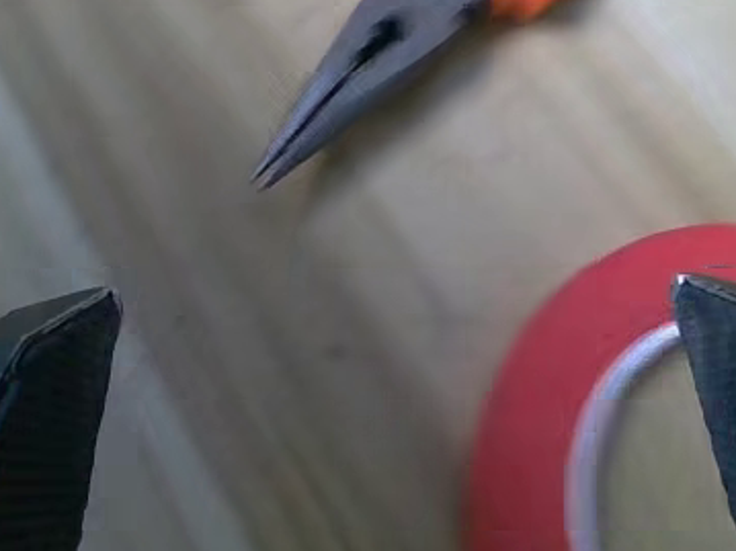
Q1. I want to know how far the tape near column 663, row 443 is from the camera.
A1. Maybe 16.9cm.

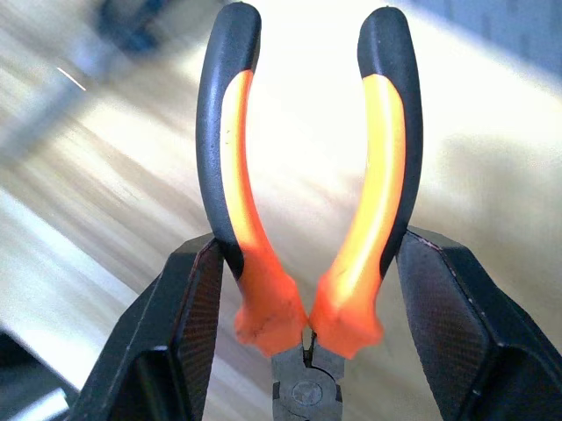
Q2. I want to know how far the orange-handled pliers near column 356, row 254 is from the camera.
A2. Maybe 8.3cm.

